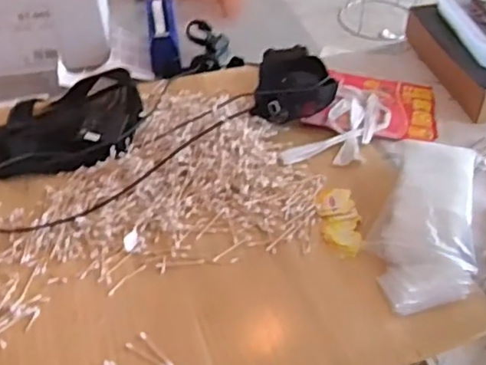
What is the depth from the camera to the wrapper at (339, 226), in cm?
100.6
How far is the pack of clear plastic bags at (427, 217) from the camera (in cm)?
98.1
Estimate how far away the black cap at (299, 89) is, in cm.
119.8
